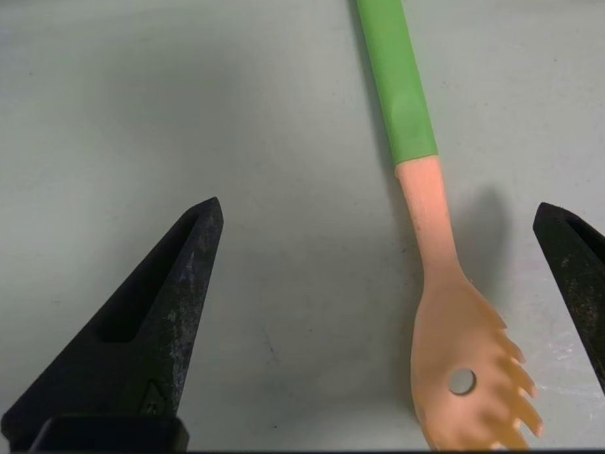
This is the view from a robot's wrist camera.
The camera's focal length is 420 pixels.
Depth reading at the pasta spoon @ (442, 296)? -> Approx. 12.9 centimetres.
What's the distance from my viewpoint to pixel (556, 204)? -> Approx. 13.7 centimetres.
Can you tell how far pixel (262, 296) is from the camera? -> Approx. 14.9 centimetres.
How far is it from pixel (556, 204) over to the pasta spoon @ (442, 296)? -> Approx. 5.3 centimetres.
